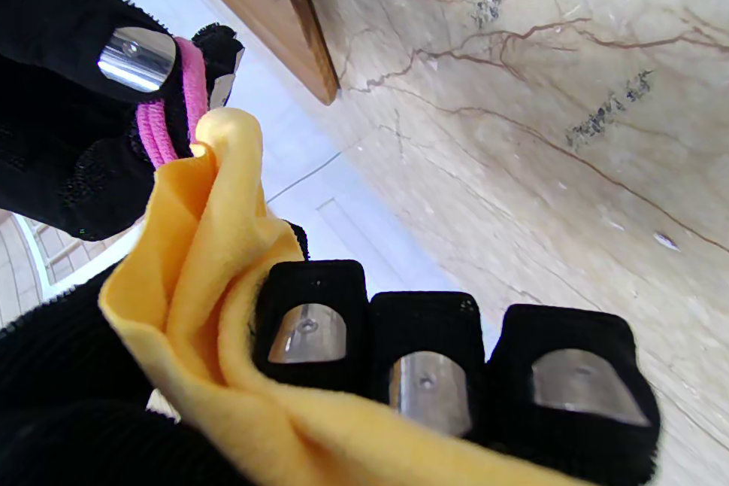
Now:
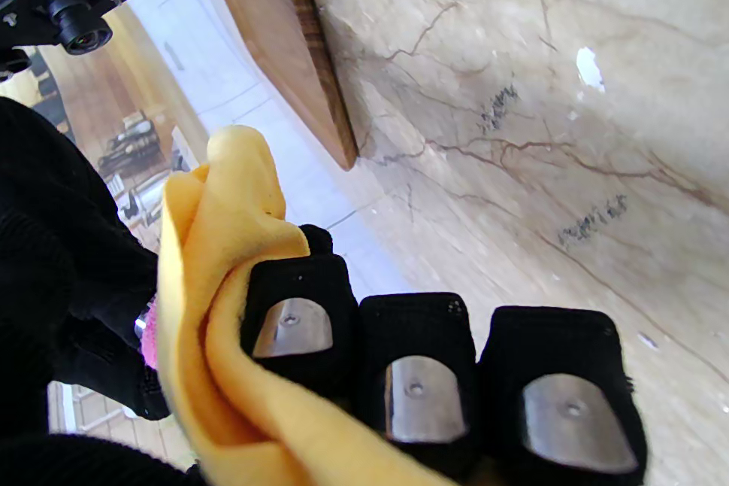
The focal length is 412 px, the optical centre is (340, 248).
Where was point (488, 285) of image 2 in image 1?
[486, 209]
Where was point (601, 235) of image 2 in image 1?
[618, 125]
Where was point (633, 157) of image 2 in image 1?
[663, 19]
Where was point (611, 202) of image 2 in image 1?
[632, 83]
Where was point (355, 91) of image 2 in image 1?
[330, 7]
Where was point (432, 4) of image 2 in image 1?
out of view
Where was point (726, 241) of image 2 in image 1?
out of view
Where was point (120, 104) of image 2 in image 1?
hidden
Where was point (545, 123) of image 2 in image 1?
out of view
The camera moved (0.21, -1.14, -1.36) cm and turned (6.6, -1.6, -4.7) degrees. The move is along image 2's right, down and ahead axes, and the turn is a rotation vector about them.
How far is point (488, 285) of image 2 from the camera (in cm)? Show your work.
Same point in image 1: (486, 209)
Lens distortion: small
Without the rotation = (486, 209) rotated by (-6.6, 1.6, 4.7) degrees = (499, 269)
Disparity in y = 269 - 285 = -16 px
Pixels from centre = 269 - 248 = 21 px
Depth = (focal length * move down - pixels from centre * move ahead) / disparity = (412 * (-1.14) - 21 * (-1.36)) / (-16) = (-469.68 - (-28.56)) / (-16) = -441.12 / (-16) = 27.6 cm
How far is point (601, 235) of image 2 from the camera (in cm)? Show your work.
Same point in image 1: (618, 125)
Lens distortion: small
Without the rotation = (618, 125) rotated by (-6.6, 1.6, 4.7) degrees = (635, 197)
Disparity in y = 197 - 235 = -38 px
Pixels from centre = 197 - 248 = -51 px
Depth = (focal length * move down - pixels from centre * move ahead) / disparity = (412 * (-1.14) - (-51) * (-1.36)) / (-38) = (-469.68 - 69.36) / (-38) = -539.04 / (-38) = 14.2 cm
